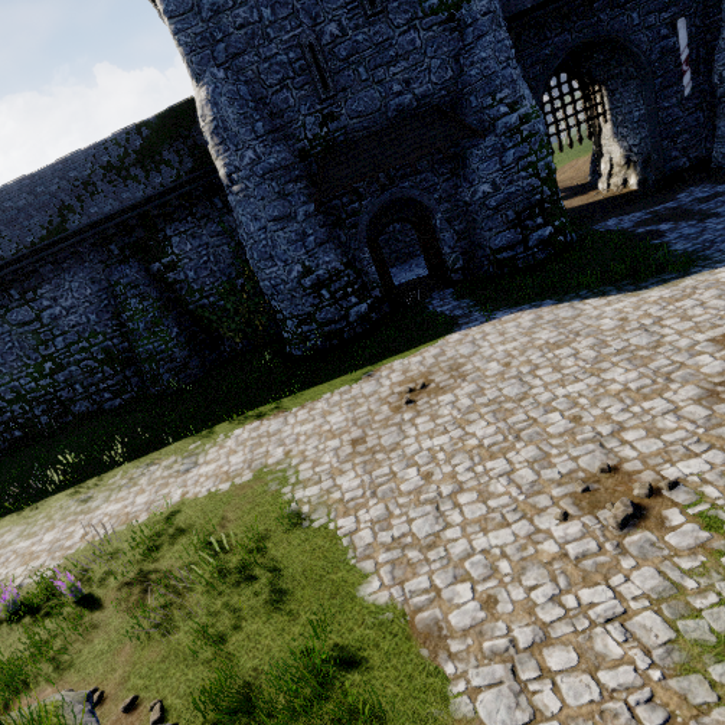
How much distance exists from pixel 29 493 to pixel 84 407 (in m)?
7.20

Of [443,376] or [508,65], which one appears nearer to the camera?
[443,376]

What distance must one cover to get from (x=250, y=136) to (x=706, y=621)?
1664 cm

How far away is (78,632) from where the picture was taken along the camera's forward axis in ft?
25.7

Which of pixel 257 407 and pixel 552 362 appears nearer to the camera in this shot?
pixel 552 362

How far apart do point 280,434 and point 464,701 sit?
7938mm

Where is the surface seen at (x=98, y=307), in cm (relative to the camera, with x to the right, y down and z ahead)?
(-1208, -249, 2016)

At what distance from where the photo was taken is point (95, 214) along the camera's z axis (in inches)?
726

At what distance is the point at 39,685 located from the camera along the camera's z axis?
7.03 metres

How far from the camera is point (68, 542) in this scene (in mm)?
10900

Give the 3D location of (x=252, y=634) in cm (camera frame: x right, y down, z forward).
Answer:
(-162, 397, 655)

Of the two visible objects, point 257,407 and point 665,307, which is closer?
point 665,307

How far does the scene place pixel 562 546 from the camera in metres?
6.20

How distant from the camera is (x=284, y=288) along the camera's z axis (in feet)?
56.2

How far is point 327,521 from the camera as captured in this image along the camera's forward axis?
8.23 m

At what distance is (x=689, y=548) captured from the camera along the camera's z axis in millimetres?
5645

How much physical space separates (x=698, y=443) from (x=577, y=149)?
4229cm

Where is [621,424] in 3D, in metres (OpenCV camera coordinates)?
(4.21, 1.03, 7.92)

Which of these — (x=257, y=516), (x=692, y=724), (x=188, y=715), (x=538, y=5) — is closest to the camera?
(x=692, y=724)

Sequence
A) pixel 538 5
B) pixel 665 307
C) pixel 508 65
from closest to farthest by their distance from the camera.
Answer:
pixel 665 307
pixel 508 65
pixel 538 5

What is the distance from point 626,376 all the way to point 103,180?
19.5 metres

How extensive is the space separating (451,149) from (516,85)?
289 cm

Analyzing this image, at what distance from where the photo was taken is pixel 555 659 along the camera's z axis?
16.5 ft
